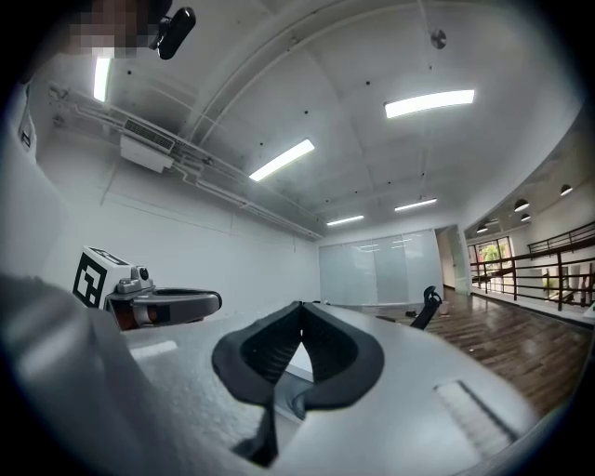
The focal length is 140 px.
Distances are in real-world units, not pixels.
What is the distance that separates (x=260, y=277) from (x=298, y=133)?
3.128 metres

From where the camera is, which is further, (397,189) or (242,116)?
(397,189)

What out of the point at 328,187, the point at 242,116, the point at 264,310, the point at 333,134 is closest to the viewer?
the point at 242,116

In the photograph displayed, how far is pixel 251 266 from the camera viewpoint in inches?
119.64

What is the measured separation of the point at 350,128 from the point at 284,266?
354.9 cm

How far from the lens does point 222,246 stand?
2.608 m

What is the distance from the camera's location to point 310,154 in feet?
8.484

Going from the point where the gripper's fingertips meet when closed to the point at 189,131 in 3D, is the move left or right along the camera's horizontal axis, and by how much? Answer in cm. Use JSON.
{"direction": "left", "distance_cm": 167.5}

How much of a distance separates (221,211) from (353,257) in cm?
422.2

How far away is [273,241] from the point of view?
3706 mm

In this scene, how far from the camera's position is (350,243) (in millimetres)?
4804

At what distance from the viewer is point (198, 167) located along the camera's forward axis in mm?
1924

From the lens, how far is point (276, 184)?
11.523 ft

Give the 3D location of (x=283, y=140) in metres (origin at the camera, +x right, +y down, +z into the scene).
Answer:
(-0.317, -1.704, 2.223)

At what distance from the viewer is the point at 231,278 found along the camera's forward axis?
2629 mm

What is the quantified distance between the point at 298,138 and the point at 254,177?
110.0 centimetres

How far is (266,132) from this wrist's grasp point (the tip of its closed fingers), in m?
2.703

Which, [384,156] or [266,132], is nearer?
[266,132]

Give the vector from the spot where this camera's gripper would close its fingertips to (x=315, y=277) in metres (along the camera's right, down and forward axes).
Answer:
(0.555, 1.508, 4.798)

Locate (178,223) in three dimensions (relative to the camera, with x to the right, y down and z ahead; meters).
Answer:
(-2.183, -0.199, 1.994)

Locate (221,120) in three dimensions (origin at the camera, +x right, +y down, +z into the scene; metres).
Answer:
(-1.269, -1.843, 1.674)

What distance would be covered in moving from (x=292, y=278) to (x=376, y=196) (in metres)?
3.438

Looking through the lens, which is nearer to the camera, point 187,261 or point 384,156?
point 187,261

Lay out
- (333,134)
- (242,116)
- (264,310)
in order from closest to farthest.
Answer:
(242,116) → (333,134) → (264,310)

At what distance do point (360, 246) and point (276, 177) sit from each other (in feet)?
11.470

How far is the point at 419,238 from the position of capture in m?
3.495

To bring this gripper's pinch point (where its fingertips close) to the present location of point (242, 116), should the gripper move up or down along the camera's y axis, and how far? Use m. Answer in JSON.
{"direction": "up", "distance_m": 1.907}
